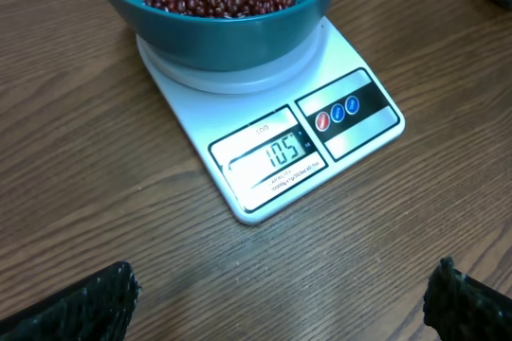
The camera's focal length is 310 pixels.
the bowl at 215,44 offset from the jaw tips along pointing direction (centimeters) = 11
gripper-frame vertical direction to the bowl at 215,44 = up
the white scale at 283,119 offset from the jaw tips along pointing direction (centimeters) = 15
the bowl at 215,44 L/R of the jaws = left
